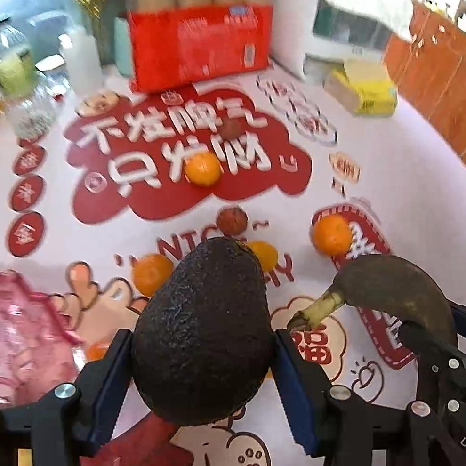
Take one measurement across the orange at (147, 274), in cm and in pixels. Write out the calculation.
Actual size ≈ 3.8 cm
Edge pixels: (136, 287), (164, 256)
Size in pixels = √((164 - 136)² + (287 - 256)²) = 42 px
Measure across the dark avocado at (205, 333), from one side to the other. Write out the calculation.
Actual size ≈ 5.4 cm
Edge pixels: (155, 294), (263, 379)
Size in pixels = √((263 - 155)² + (379 - 294)²) = 137 px
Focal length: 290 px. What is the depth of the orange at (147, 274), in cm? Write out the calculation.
Depth = focal length · actual size / size in pixels = 290 · 3.8 / 42 = 26.2 cm
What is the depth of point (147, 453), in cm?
21.0
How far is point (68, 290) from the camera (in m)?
0.27
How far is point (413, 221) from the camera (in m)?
0.34
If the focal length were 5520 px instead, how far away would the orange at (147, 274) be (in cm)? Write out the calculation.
Depth = focal length · actual size / size in pixels = 5520 · 3.8 / 42 = 499.4 cm
